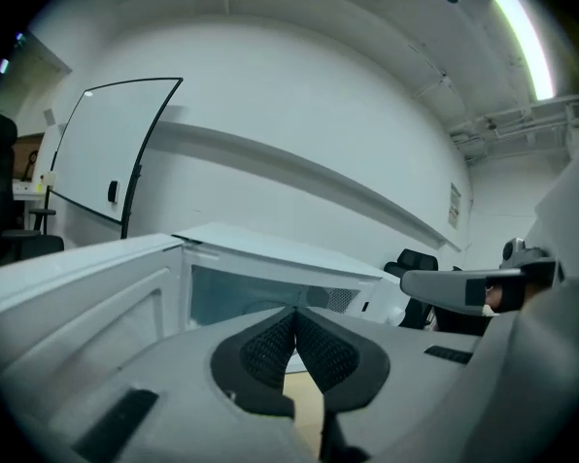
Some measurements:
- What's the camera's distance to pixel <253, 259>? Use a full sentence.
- The camera sees pixel <253, 259> at a depth of 182 mm.
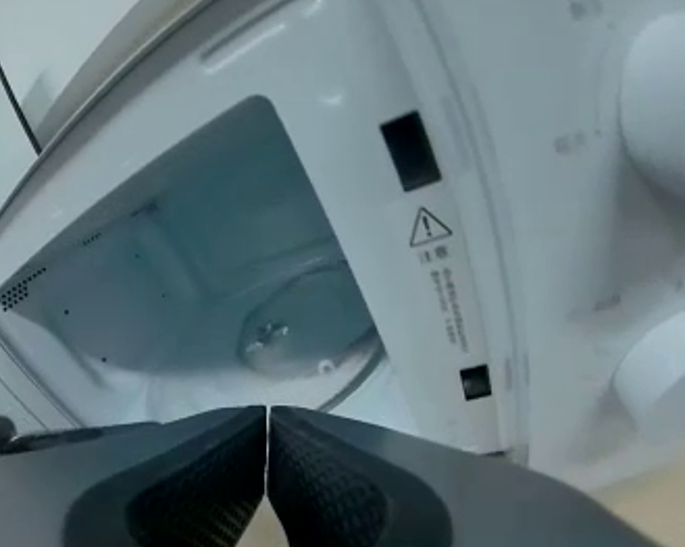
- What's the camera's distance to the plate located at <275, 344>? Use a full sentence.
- The camera sees the plate located at <275, 344> at a depth of 295 mm.
